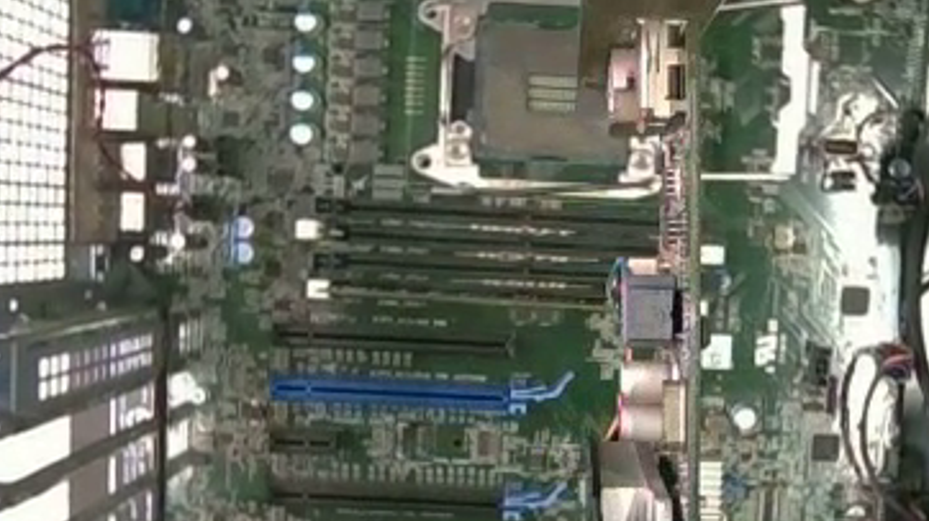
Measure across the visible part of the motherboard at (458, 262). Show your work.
True span ≈ 29.1 cm
Edge pixels: (117, 258), (892, 269)
Span in pixels = √((892 − 117)² + (269 − 258)²) = 775 px
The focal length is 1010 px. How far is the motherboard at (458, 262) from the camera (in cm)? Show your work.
Depth = focal length × true span ÷ span in pixels = 1010 × 29.1 ÷ 775 = 37.9 cm
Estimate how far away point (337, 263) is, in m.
0.377
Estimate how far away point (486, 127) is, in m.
0.379
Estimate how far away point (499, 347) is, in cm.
38.2
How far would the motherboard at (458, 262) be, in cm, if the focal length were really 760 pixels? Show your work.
Depth = focal length × true span ÷ span in pixels = 760 × 29.1 ÷ 775 = 28.5 cm
